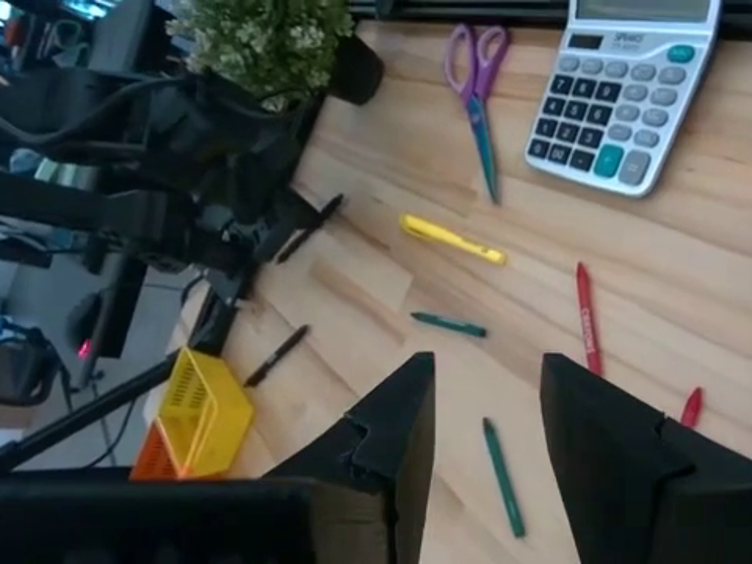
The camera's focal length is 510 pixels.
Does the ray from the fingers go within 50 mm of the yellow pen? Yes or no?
No.
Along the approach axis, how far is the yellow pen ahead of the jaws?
384 mm ahead.
